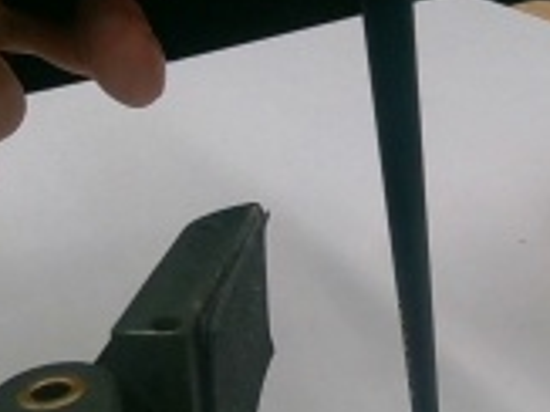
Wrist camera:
The point at (281, 332) has a depth from the camera of 25.4 cm.
In camera coordinates, the point at (99, 28) has a depth of 14.9 cm.
The camera depth at the point at (534, 106) is 39.7 cm.
The point at (531, 140) has a depth from the camera of 36.3 cm.
